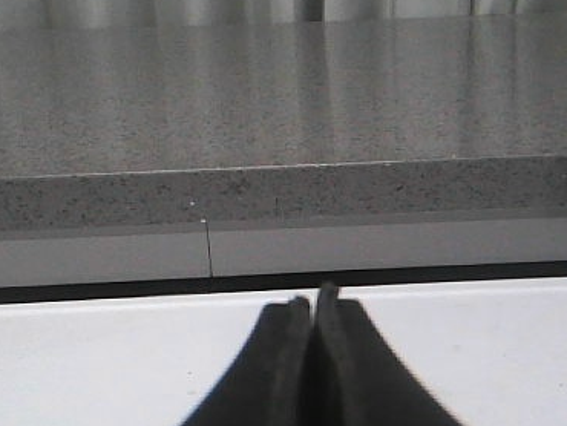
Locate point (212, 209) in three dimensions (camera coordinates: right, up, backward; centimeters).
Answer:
(-4.9, 0.3, -52.0)

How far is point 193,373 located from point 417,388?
385 mm

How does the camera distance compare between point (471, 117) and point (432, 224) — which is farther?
point (471, 117)

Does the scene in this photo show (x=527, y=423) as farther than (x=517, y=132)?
No

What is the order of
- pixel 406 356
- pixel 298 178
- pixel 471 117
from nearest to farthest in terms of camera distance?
pixel 406 356 < pixel 298 178 < pixel 471 117

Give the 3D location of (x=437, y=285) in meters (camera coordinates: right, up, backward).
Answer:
(0.111, -0.052, -0.542)

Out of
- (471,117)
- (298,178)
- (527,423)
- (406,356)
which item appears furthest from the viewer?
(471,117)

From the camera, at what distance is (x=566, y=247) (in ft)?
1.786

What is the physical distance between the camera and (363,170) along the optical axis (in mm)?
507

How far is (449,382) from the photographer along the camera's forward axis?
439 mm

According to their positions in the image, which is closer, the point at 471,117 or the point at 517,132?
the point at 517,132

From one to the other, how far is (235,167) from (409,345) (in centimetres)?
16.4

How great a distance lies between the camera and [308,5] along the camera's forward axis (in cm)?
110.7

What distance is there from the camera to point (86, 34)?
1088 millimetres

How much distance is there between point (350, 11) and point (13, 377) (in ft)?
2.599

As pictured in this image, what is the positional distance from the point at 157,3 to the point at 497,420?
34.71 inches

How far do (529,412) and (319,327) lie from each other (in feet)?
1.108

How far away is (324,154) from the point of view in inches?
20.75

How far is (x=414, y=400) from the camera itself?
0.284 ft

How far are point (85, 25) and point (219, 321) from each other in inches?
29.44

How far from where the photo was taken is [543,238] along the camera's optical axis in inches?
21.29

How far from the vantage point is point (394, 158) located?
50.9 cm

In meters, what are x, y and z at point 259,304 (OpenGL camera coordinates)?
(-0.016, -0.064, -0.531)
